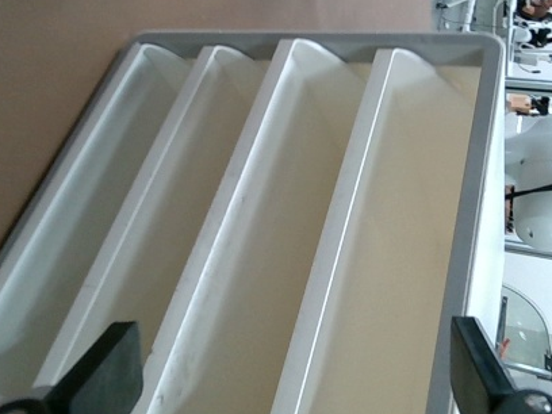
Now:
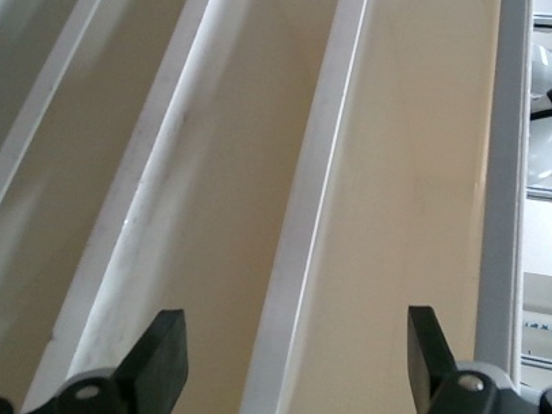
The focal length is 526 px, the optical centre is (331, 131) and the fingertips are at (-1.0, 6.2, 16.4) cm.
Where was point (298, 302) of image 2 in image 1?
[313, 339]
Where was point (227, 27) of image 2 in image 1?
[277, 130]
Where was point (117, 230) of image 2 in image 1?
[195, 281]
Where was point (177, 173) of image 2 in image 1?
[237, 241]
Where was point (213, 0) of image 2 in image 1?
[267, 113]
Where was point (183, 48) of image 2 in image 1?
[245, 149]
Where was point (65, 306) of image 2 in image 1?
[160, 331]
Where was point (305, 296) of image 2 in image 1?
[319, 339]
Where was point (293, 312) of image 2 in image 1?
[310, 346]
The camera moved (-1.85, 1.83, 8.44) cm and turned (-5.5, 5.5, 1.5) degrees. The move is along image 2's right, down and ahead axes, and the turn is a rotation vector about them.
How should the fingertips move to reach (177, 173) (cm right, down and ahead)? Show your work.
Match in image 1: (237, 241)
Lens distortion: small
Without the rotation = (237, 241) rotated by (5.5, -5.5, -1.5) degrees = (188, 194)
Disparity in y = 194 - 173 = 21 px
Pixels from centre = 194 - 131 = 63 px
Depth = (focal length × move down - pixels from centre × move ahead) / disparity = (526 × 1.83 - 63 × 8.44) / 21 = (962.58 - 531.72) / 21 = 430.86 / 21 = 20.5 cm
Right of the camera = (x - centre x) × depth / focal length = (177 - 331) × 20.5 / 526 = -6.0 cm
Down from the camera = (y - centre y) × depth / focal length = (173 - 131) × 20.5 / 526 = 1.6 cm
Offset = (right, down, depth) - fingertips = (-6.0, 1.6, 20.5) - (-1.0, 6.2, 16.4) = (-5.0, -4.6, 4.1) cm
Would closing now pinch that exact spot? no
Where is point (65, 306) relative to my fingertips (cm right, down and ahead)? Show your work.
Match in image 1: (160, 331)
Lens distortion: small
Without the rotation = (160, 331) rotated by (5.5, -5.5, -1.5) degrees = (113, 286)
Disparity in x = 113 - 65 = 48 px
Pixels from centre = 113 - 331 = -218 px
Depth = (focal length × move right - pixels from centre × move ahead) / disparity = (526 × (-1.85) - (-218) × 8.44) / 48 = (-973.1 - (-1839.92)) / 48 = 866.82 / 48 = 18.1 cm
Right of the camera ≈ -9.3 cm
Down from the camera ≈ 6.1 cm
Offset = (right, down, depth) - fingertips = (-9.3, 6.1, 18.1) - (-1.0, 6.2, 16.4) = (-8.3, -0.1, 1.7) cm
Would closing now pinch that exact spot? no
